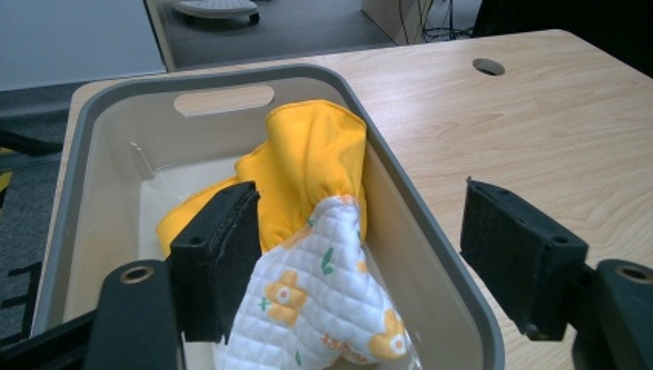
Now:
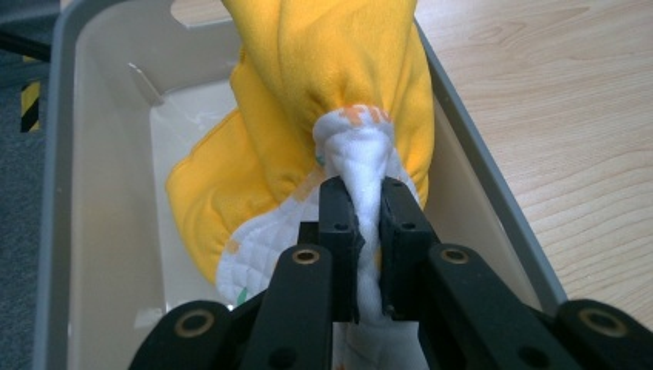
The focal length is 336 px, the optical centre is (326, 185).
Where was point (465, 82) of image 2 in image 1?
[413, 165]
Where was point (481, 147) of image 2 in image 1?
[420, 201]
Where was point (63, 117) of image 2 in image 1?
[77, 177]
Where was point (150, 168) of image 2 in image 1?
[136, 232]
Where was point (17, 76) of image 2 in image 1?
out of view
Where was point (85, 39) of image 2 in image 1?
[101, 120]
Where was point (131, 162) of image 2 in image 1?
[122, 224]
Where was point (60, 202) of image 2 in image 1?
[66, 244]
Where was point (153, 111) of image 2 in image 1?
[144, 184]
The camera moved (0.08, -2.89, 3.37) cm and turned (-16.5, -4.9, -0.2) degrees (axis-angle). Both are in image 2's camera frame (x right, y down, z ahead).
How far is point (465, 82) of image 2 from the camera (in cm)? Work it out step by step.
Match in image 1: (413, 165)
Lens distortion: small
Without the rotation = (413, 165) rotated by (16.5, 4.9, 0.2) degrees = (451, 62)
Disparity in y = 62 - 82 = -20 px
Pixels from centre = 62 - 185 = -123 px
Depth = (focal length * move down - pixels from centre * move ahead) / disparity = (336 * (-2.89) - (-123) * 3.37) / (-20) = (-971.04 - (-414.51)) / (-20) = -556.53 / (-20) = 27.8 cm
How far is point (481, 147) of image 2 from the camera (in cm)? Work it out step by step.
Match in image 1: (420, 201)
Lens distortion: small
Without the rotation = (420, 201) rotated by (16.5, 4.9, 0.2) degrees = (455, 102)
Disparity in y = 102 - 147 = -45 px
Pixels from centre = 102 - 185 = -83 px
Depth = (focal length * move down - pixels from centre * move ahead) / disparity = (336 * (-2.89) - (-83) * 3.37) / (-45) = (-971.04 - (-279.71)) / (-45) = -691.33 / (-45) = 15.4 cm
